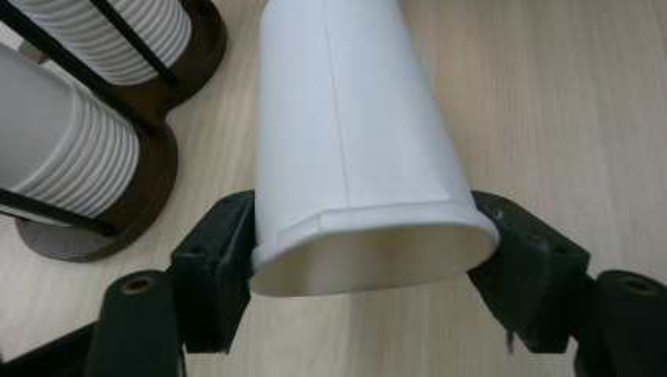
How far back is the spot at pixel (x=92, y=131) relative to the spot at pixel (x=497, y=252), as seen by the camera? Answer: About 0.095 m
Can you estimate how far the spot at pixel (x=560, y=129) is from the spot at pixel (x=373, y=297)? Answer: About 0.128 m
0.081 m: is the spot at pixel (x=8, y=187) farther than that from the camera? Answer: Yes
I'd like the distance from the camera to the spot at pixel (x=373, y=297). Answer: About 0.159 m
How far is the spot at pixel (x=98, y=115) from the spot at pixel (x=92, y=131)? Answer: About 0.011 m
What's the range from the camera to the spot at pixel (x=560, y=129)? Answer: About 0.173 m
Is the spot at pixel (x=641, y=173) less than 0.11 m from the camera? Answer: No
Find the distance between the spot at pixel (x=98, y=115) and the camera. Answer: About 0.178 m
